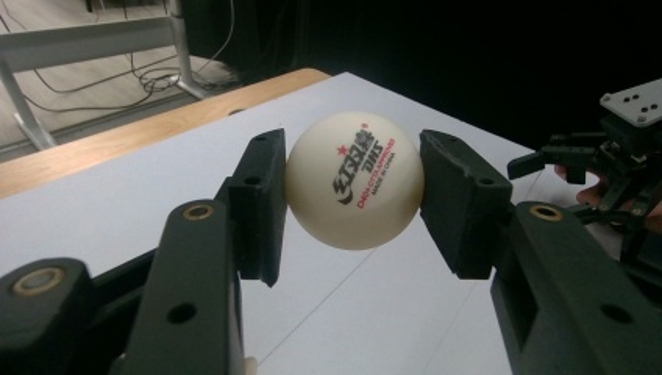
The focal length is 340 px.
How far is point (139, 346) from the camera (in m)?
0.046
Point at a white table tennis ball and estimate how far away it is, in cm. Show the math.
Pixel: (355, 166)
Edges: (354, 111), (354, 249)
Size in pixels = 249 − 111 = 138 px
Physical size ≈ 4.4 cm
Depth = focal length × physical size ÷ size in pixels = 340 × 4.4 ÷ 138 = 10.8 cm
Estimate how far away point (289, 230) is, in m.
0.340
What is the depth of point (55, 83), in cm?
193.0
